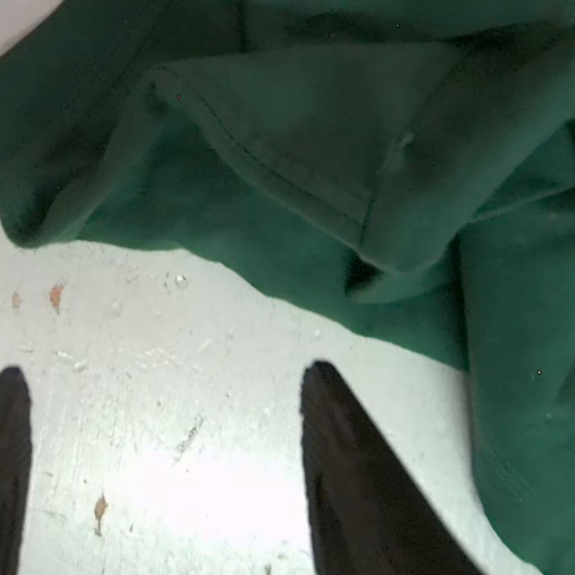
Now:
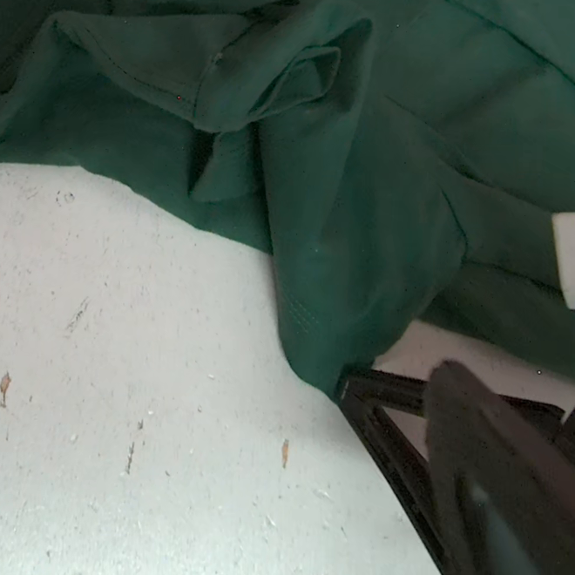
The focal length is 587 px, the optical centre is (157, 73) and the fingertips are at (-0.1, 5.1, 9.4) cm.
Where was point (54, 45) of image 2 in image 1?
[153, 113]
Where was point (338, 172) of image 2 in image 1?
out of view
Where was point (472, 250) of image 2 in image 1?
out of view
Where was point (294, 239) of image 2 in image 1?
[513, 393]
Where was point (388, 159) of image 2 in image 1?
out of view
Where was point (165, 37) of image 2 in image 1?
[321, 90]
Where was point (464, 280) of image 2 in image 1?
out of view
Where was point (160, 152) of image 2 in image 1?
[306, 243]
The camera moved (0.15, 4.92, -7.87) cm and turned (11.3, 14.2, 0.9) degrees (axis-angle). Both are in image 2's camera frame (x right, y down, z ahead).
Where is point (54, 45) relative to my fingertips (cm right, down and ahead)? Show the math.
In image 1: (153, 113)
Lens distortion: small
Corrected for the turn = (153, 113) rotated by (-11.3, -14.2, -0.9) degrees = (3, 238)
Disparity in y = 238 - 45 = 193 px
Pixels from centre = 238 - 73 = 165 px
Depth = (focal length * move down - pixels from centre * move ahead) / disparity = (587 * 4.92 - 165 * (-7.87)) / 193 = (2888.04 - (-1298.55)) / 193 = 4186.59 / 193 = 21.7 cm
Right of the camera = (x - centre x) * depth / focal length = (54 - 157) * 21.7 / 587 = -3.8 cm
Down from the camera = (y - centre y) * depth / focal length = (45 - 73) * 21.7 / 587 = -1.0 cm
Offset = (right, down, depth) - fingertips = (-3.8, -1.0, 21.7) - (-0.1, 5.1, 9.4) = (-3.7, -6.1, 12.3) cm
Between the fingers? no
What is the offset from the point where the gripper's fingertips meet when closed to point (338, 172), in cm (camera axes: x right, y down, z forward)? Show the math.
In image 1: out of view, so can't triangulate
Depth by eye ~ 24.0 cm
Right of the camera ~ 7.4 cm
Down from the camera ~ 3.8 cm
Offset = (right, down, depth) - fingertips = (7.4, 3.8, 24.0) - (-0.1, 5.1, 9.4) = (7.5, -1.3, 14.6) cm
Between the fingers? no
